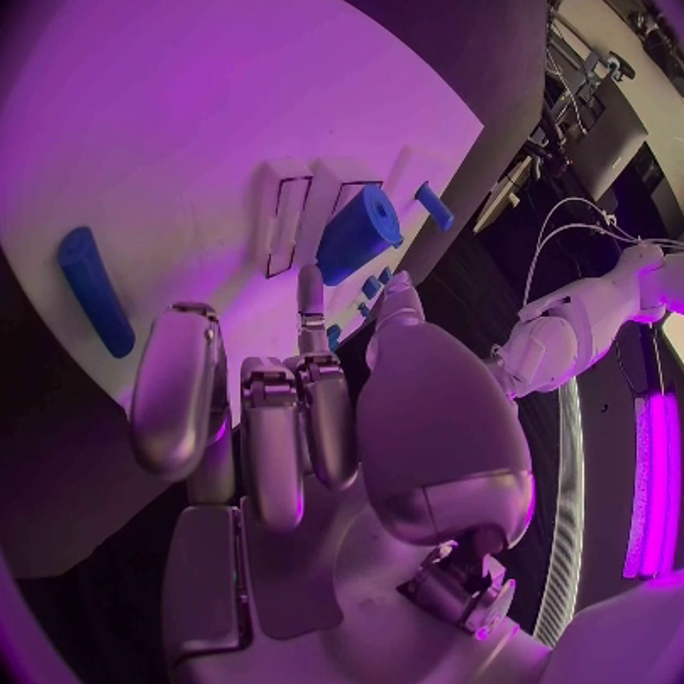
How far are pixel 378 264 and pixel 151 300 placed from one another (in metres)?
0.245

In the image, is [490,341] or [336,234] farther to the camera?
[490,341]

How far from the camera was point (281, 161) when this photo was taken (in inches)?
3.63

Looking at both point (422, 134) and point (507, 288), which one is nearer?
point (422, 134)

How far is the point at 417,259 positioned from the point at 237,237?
1.432 ft

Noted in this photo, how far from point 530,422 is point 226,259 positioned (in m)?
2.339

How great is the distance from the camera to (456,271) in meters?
1.686

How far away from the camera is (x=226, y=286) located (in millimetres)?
127

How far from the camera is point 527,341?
233mm

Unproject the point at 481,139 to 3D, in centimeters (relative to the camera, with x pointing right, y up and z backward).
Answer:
(19.4, 22.9, -23.2)

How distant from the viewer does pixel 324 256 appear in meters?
0.137

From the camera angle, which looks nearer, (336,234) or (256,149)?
(256,149)

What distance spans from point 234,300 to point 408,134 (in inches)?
6.16

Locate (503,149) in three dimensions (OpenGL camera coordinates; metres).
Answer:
(0.332, 0.320, -0.329)

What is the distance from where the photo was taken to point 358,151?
0.120 metres

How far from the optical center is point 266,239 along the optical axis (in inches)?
4.35

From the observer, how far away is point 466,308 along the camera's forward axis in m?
1.594

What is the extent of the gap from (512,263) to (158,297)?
2645 mm

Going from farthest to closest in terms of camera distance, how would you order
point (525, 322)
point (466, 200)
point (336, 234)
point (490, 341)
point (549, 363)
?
1. point (490, 341)
2. point (466, 200)
3. point (525, 322)
4. point (549, 363)
5. point (336, 234)

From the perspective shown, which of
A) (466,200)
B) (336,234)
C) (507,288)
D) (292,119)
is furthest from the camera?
(507,288)

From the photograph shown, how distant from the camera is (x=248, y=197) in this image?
0.095 meters

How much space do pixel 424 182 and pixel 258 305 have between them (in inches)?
7.17

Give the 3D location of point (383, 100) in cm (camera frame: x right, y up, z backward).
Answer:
(2.2, 11.0, -10.0)
